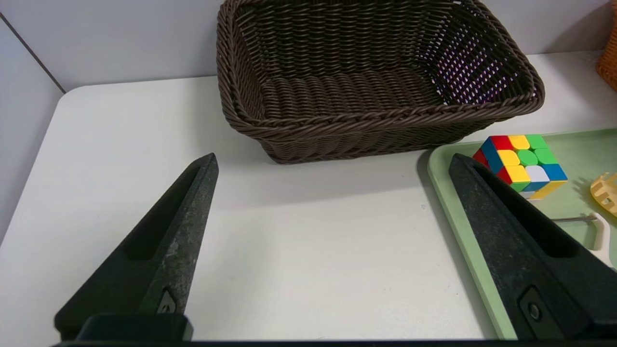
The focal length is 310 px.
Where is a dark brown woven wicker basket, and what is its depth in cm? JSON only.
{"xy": [375, 121], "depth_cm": 25.6}
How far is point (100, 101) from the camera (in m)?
0.396
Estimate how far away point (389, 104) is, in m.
0.392
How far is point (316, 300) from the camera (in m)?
0.272
